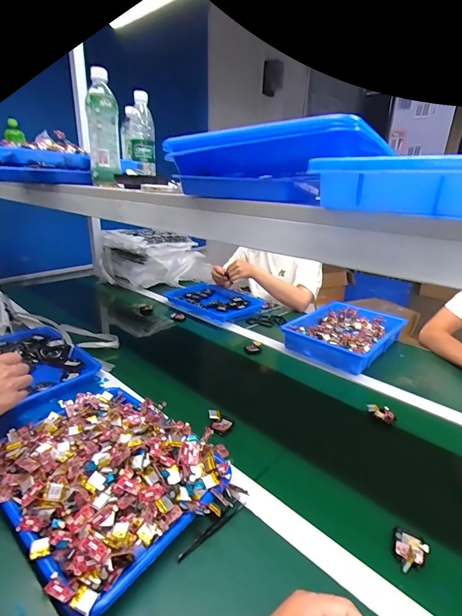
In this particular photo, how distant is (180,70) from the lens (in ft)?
5.196

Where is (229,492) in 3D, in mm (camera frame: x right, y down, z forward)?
(-2, 260, 465)

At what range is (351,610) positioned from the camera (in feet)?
0.964

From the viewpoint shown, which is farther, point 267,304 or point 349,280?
point 349,280

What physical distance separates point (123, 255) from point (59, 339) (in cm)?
62.7

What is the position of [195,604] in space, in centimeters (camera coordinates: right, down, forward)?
(-4.2, 34.8, 38.5)

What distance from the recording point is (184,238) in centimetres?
139.7

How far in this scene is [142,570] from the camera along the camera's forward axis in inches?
14.56

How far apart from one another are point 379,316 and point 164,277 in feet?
2.652

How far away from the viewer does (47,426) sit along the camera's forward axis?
1.762 feet

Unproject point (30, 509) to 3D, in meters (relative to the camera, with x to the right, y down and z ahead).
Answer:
(-0.250, 0.252, 0.410)

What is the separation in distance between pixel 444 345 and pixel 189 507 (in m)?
0.793

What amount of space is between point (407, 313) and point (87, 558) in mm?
2495

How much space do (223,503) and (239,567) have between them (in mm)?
72

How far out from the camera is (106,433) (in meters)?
0.505

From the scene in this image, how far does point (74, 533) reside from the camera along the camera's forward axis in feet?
1.249

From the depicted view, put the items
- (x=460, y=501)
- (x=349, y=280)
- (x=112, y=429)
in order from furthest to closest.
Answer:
1. (x=349, y=280)
2. (x=460, y=501)
3. (x=112, y=429)

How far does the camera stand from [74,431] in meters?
0.526

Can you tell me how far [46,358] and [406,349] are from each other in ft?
3.153

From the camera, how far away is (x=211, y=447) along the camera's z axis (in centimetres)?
52.4

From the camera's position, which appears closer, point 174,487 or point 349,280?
point 174,487

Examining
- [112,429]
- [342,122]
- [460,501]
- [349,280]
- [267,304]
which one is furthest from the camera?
[349,280]

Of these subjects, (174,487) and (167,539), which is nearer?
(167,539)
